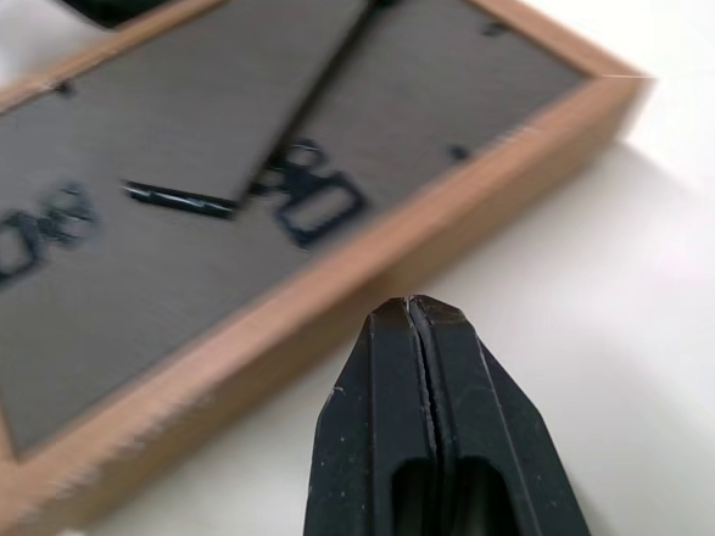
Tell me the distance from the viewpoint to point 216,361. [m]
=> Maybe 0.101 m.
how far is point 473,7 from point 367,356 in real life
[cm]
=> Looks like 13.1 cm.
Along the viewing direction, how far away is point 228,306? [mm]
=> I'd say 108 mm.
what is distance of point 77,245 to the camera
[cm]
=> Roughly 12.0 cm.
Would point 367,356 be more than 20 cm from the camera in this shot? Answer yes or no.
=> No.
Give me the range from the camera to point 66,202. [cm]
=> It's roughly 12.9 cm from the lens.
